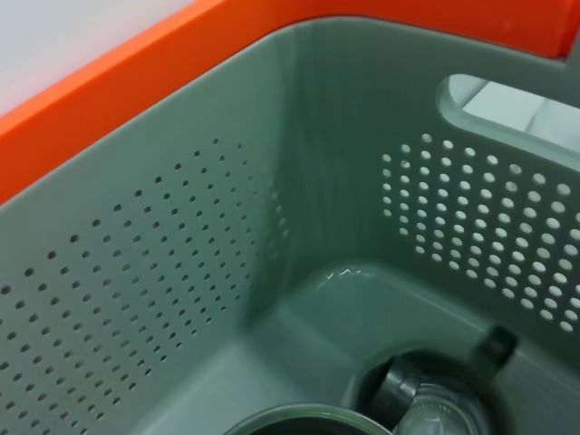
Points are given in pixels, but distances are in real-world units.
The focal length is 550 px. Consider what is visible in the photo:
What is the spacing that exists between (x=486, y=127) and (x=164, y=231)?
144 millimetres

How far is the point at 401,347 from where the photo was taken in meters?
0.314

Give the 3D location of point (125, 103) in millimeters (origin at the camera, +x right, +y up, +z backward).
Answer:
(-58, 43, -203)

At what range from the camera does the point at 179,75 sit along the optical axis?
8.36 inches

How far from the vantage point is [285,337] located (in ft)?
1.089

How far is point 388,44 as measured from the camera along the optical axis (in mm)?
226

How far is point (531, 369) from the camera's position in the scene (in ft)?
0.966

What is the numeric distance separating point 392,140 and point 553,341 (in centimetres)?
13.2

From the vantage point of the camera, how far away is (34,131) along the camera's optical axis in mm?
187

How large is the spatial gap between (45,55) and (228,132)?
0.080 meters

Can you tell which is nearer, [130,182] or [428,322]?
[130,182]

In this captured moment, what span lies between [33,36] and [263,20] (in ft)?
0.288

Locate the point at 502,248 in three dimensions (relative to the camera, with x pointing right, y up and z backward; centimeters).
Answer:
(10.3, -1.3, -26.3)

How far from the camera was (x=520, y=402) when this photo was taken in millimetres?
285

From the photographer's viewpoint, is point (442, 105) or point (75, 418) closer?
point (442, 105)

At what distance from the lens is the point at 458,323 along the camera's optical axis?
0.316 metres

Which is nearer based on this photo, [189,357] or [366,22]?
[366,22]

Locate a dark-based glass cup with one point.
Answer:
[435, 394]
